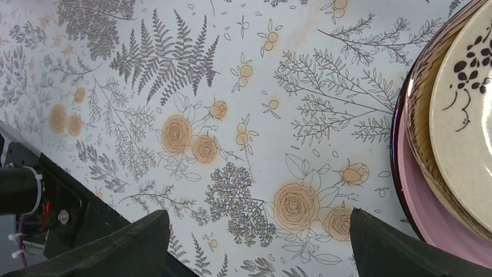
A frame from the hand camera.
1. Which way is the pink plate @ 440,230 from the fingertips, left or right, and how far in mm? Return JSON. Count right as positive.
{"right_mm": 105}
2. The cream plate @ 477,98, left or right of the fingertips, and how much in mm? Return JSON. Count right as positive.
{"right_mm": 118}
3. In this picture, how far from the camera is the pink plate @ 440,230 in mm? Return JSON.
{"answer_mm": 185}
